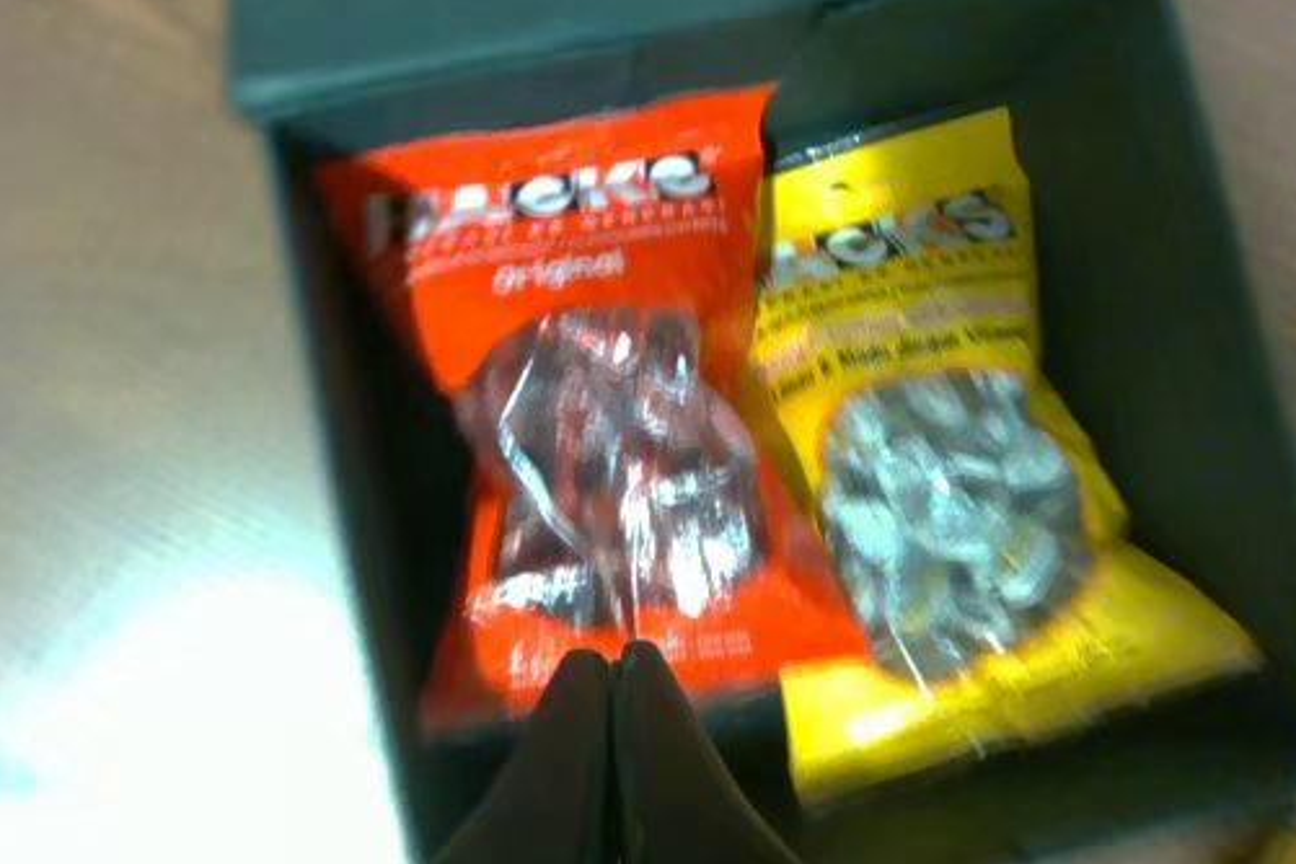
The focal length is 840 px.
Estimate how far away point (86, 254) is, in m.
0.237
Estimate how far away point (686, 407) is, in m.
0.195
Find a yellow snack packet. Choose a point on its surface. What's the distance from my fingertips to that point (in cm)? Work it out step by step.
Where the fingertips would meet: pixel (606, 705), depth ≈ 9.5 cm
Yellow snack packet: pixel (1033, 624), depth ≈ 20.9 cm
Ahead = object depth - fingertip depth = 20.9 - 9.5 = 11.4 cm
Right of the fingertips ≈ 10.7 cm
Down from the fingertips ≈ 2.2 cm
Distance = √(ahead² + right² + down²) = √(11.4² + 10.7² + 2.2²) = 15.8 cm
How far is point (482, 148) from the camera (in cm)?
19.7
